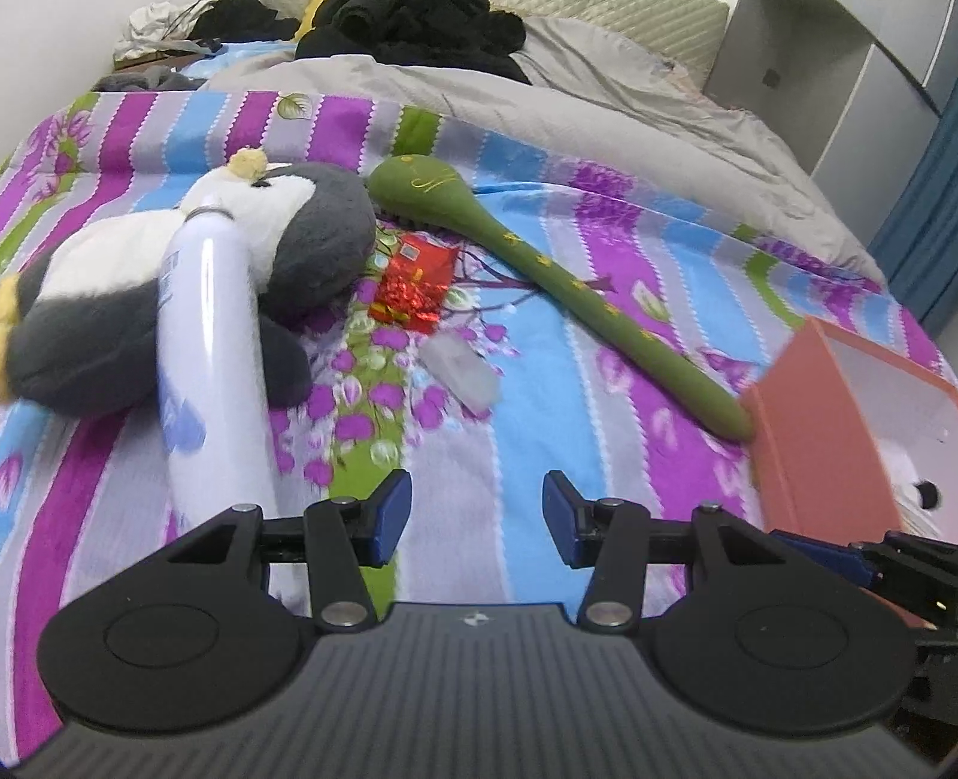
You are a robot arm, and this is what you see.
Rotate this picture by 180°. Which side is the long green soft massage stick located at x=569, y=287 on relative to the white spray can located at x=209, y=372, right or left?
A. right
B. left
B

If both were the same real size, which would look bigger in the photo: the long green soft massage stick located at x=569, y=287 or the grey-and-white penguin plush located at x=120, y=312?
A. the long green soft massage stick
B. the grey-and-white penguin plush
B

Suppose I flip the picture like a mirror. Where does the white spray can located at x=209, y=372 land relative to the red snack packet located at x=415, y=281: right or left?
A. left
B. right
B

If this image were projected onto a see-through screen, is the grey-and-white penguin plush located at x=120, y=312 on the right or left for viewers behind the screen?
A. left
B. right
B

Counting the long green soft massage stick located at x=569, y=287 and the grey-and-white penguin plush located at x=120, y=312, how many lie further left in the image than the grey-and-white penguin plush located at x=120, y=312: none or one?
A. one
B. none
B

